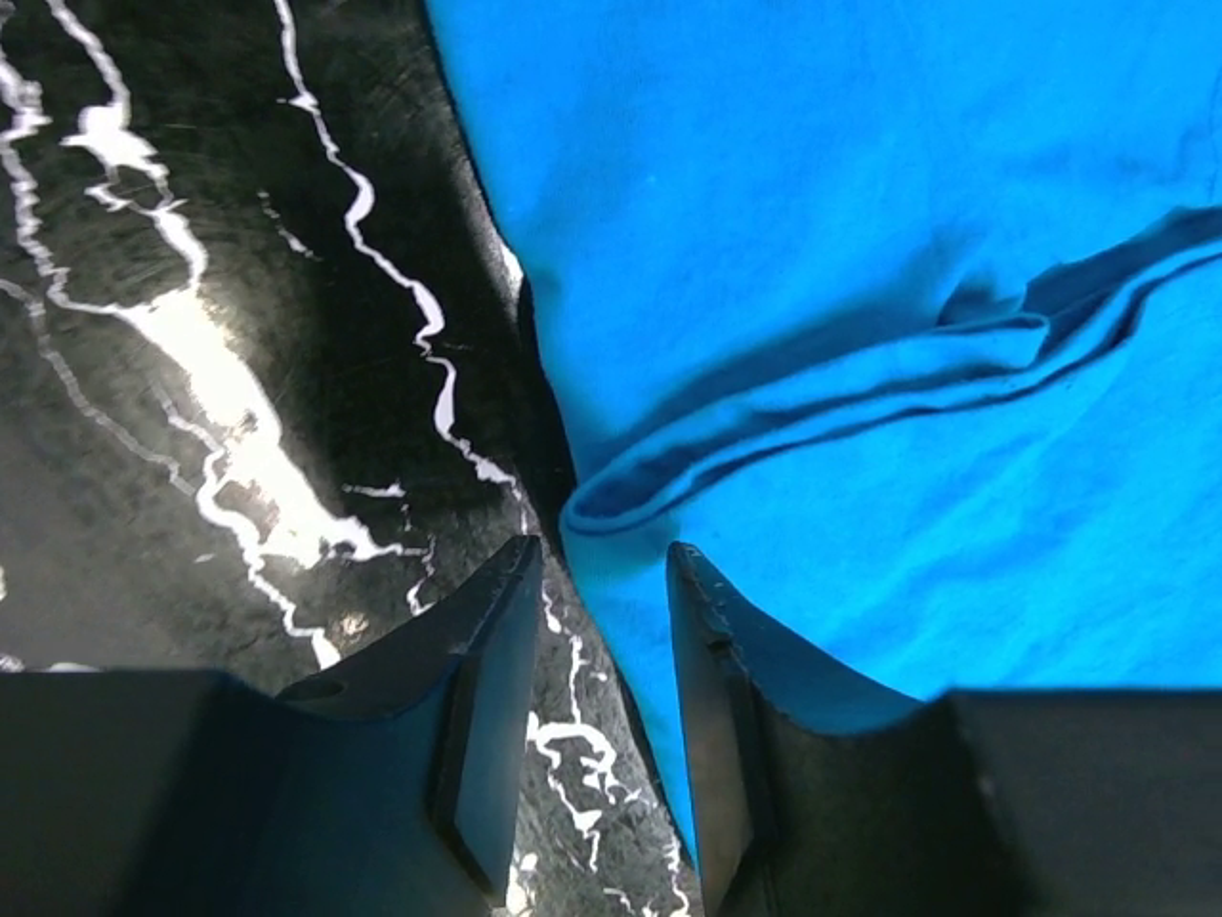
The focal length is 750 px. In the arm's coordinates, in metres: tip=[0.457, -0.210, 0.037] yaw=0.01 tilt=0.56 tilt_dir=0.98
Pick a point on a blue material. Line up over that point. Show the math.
Blue material: pixel (783, 218)
Where the gripper would land: (591, 542)
Gap right in the picture: about 0.038 m
Gap up in the picture: about 0.065 m
Picture right, in the arm's axes = (cos(yaw), sin(yaw)) = (cos(0.01), sin(0.01)) = (1.000, 0.010)
Picture up, in the arm's axes = (-sin(yaw), cos(yaw)) = (-0.010, 1.000)
Move = gap right * picture right + gap up * picture up = 0.038 * (1.000, 0.010) + 0.065 * (-0.010, 1.000) = (0.037, 0.065) m
New position = tip + move = (0.457, -0.210) + (0.037, 0.065) = (0.494, -0.145) m
Length of the move = sqrt(0.037^2 + 0.065^2) = 0.075 m
Lined up to begin with (within 0.02 m)? 0.075 >= 0.02, so no
